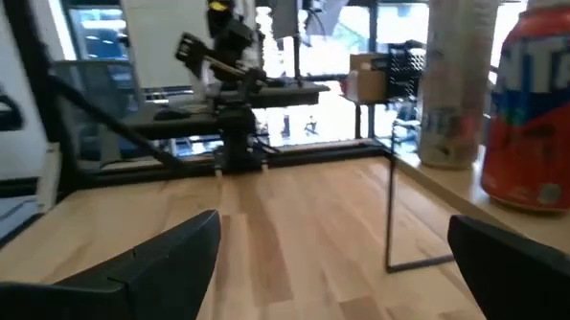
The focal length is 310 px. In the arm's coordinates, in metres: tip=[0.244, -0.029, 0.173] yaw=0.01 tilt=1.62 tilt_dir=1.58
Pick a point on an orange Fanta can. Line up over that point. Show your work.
Orange Fanta can: at (545, 115)
Spot straight below the gripper: below the picture
Offset right in the picture ≈ 0.128 m
Offset up in the picture ≈ 0.086 m
Picture right, in the arm's axes = (cos(yaw), sin(yaw)) = (cos(0.01), sin(0.01)) = (1.000, 0.010)
Picture up, in the arm's axes = (-sin(yaw), cos(yaw)) = (-0.010, 1.000)
Move = offset right * picture right + offset up * picture up = 0.128 * (1.000, 0.010) + 0.086 * (-0.010, 1.000) = (0.127, 0.087) m
Goal = tip + move = (0.244, -0.029) + (0.127, 0.087) = (0.371, 0.058) m
Length of the move = sqrt(0.127^2 + 0.087^2) = 0.154 m
Lined up before moving (within 0.02 m)? 0.154 >= 0.02, so no
